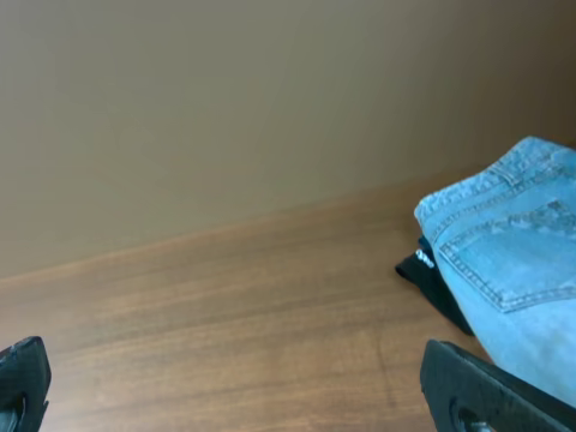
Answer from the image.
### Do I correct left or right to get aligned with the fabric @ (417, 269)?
Right

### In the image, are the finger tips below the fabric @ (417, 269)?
Yes

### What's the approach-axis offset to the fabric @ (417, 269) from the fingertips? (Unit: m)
0.309 metres

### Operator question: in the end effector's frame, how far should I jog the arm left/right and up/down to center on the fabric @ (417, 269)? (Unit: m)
0.197 metres to the right / 0.171 metres down

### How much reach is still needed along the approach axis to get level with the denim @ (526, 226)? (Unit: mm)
283 millimetres

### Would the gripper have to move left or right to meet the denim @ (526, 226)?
Right

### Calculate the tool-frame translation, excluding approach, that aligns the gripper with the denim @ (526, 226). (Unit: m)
0.286 metres to the right / 0.102 metres down

